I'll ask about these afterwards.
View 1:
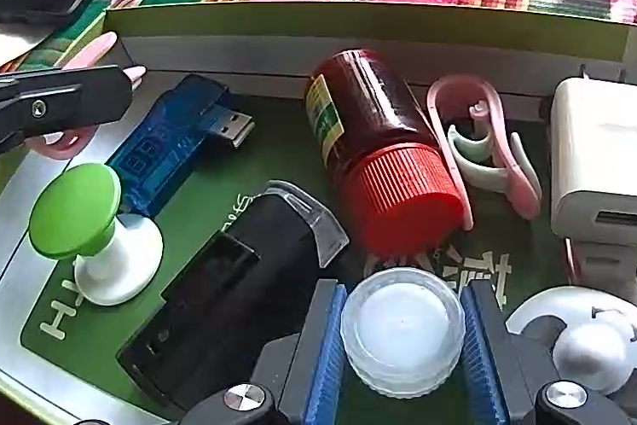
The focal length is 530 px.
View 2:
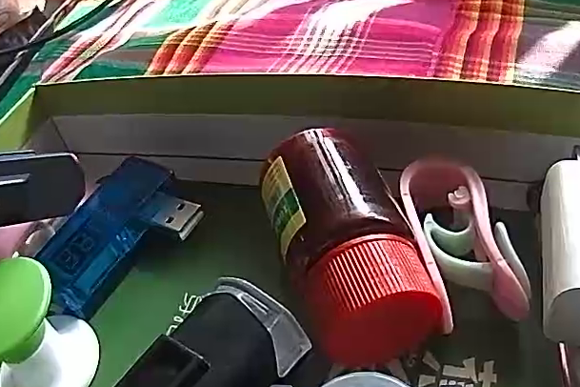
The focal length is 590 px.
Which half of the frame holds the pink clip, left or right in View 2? Right
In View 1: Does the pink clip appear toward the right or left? Right
